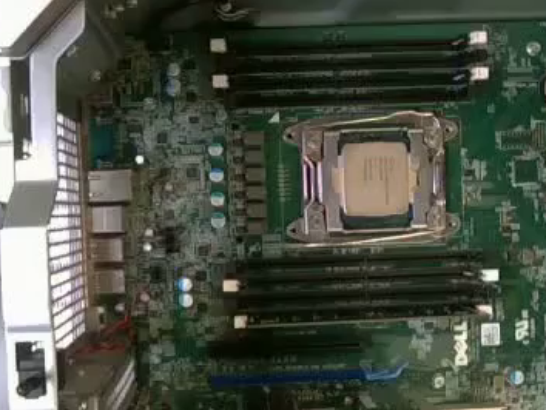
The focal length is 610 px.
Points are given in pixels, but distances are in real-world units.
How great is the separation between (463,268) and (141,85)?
0.710 ft

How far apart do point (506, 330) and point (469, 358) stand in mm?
27

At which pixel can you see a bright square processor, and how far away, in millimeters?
(374, 178), 356 millimeters

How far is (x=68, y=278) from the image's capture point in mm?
280

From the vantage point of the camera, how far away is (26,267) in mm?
201

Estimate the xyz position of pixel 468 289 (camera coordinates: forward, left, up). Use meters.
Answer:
(0.361, -0.113, -0.049)

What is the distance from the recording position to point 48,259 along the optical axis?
0.661ft

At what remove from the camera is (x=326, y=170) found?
0.36m

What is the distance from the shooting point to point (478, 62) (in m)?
0.36

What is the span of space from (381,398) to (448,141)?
0.503 feet

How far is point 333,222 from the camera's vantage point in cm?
35.5

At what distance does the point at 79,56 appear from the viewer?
245 millimetres

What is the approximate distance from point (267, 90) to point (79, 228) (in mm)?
135

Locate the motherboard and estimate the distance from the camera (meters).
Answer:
(534, 156), 0.370 meters

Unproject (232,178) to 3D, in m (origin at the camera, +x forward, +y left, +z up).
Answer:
(0.357, 0.024, 0.016)

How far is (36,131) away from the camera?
218mm

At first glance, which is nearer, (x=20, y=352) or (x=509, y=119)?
(x=20, y=352)

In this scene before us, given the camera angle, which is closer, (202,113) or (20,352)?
(20,352)
